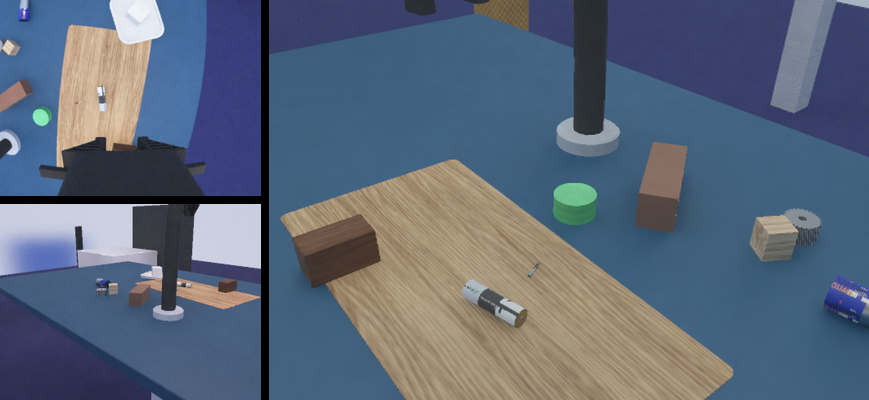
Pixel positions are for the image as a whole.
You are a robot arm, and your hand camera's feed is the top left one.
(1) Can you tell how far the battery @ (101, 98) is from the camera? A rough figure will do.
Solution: Approximately 41 cm.
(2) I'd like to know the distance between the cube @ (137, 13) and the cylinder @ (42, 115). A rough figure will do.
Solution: Approximately 37 cm.
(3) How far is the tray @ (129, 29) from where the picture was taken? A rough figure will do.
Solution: Approximately 39 cm.
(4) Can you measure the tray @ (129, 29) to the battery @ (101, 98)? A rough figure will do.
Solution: Approximately 20 cm.
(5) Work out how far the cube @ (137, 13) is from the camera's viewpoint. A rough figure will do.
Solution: Approximately 35 cm.
